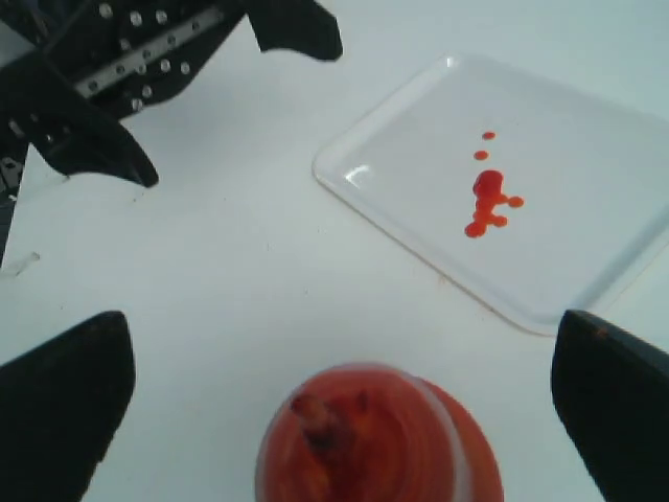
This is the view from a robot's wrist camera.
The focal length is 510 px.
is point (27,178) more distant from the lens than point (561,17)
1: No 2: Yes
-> 2
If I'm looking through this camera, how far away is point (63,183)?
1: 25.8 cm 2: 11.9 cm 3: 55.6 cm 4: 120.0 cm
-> 3
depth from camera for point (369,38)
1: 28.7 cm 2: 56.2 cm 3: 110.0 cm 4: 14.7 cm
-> 2
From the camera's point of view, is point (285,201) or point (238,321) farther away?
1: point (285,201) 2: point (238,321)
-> 1
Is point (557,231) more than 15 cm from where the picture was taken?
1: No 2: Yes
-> 2
